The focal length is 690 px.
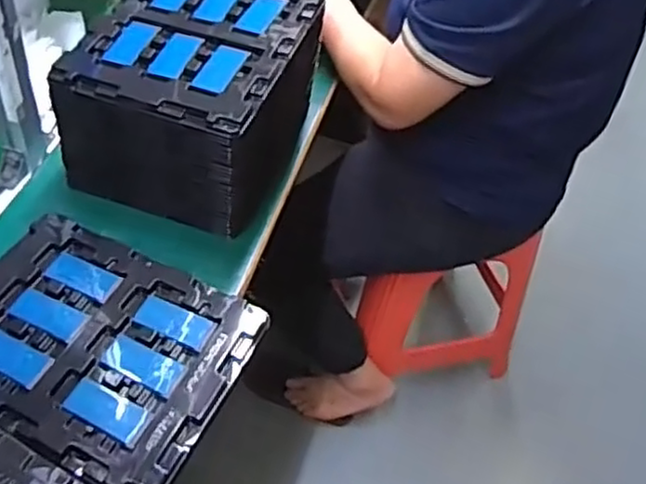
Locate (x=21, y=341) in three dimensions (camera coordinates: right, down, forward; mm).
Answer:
(-285, 95, 622)

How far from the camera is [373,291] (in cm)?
133.0

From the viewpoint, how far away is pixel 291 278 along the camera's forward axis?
1.401 meters

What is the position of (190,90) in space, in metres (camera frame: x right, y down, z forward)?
(-0.137, -0.156, 0.699)

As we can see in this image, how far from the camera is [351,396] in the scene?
4.768 feet

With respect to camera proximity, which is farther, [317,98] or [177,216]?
[317,98]

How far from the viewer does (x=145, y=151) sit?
0.727 meters

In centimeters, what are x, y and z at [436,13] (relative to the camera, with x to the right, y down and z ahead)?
(13.4, -27.7, 86.3)

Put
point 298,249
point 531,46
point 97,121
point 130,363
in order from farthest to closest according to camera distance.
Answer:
point 298,249, point 531,46, point 97,121, point 130,363

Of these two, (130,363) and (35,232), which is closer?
(130,363)

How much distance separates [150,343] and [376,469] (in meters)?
0.913

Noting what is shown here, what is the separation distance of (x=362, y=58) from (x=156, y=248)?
0.388 m

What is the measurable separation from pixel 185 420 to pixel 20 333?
0.186 meters

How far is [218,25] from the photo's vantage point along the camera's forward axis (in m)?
0.784

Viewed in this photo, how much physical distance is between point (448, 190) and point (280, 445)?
0.675m

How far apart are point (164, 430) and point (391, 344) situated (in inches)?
32.25

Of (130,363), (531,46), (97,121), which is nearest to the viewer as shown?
(130,363)

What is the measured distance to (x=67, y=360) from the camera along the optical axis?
61.5cm

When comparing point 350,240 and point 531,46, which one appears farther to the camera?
point 350,240

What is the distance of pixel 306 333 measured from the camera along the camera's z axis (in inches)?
56.86

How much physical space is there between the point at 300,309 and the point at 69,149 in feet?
2.463

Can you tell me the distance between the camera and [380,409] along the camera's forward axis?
1.492m

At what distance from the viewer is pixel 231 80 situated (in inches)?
28.27
